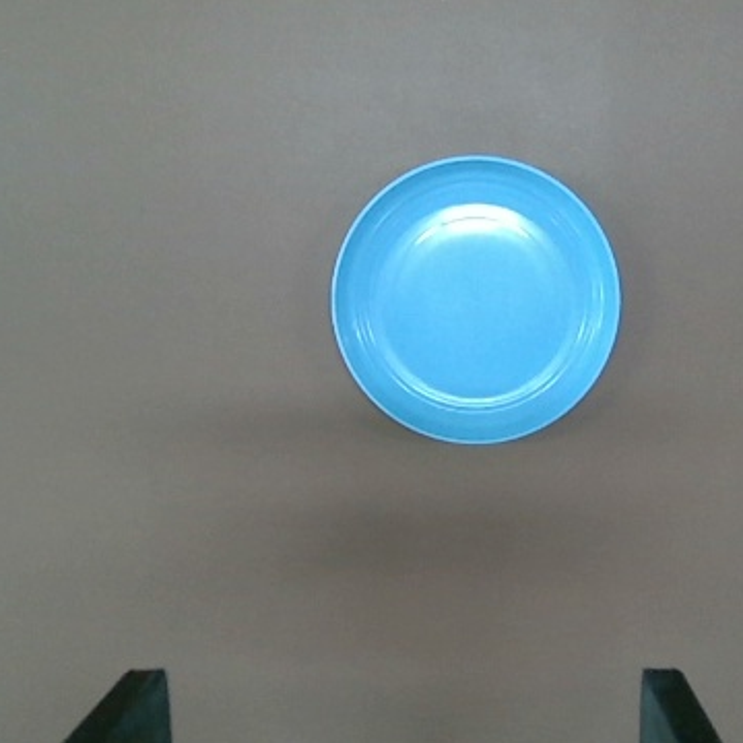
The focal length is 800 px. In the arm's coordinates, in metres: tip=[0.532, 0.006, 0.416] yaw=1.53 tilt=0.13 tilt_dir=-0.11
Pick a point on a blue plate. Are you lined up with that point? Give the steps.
Blue plate: at (477, 294)
Spot straight below the gripper: (448, 346)
Offset right in the picture ≈ 0.022 m
Offset up in the picture ≈ 0.036 m
Picture right, in the arm's axes = (cos(yaw), sin(yaw)) = (cos(1.53), sin(1.53)) = (0.041, 0.999)
Picture up, in the arm's axes = (-sin(yaw), cos(yaw)) = (-0.999, 0.041)
Move = offset right × picture right + offset up × picture up = 0.022 × (0.041, 0.999) + 0.036 × (-0.999, 0.041) = (-0.035, 0.023) m
New position = tip + move = (0.532, 0.006) + (-0.035, 0.023) = (0.497, 0.029) m
Distance to move = √((-0.035)² + 0.023²) = 0.042 m
Lined up (within 0.02 m)? 0.042 ≥ 0.02, so no
